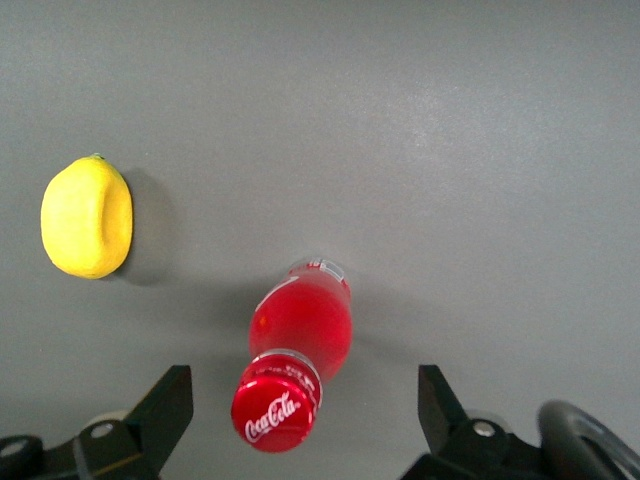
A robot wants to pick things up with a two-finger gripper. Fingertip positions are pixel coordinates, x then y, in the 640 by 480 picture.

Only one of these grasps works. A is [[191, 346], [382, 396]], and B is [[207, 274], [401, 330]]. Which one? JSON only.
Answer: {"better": "A", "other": "slips"}

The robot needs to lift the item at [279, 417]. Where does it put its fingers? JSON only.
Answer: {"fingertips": [[223, 351], [349, 391]]}

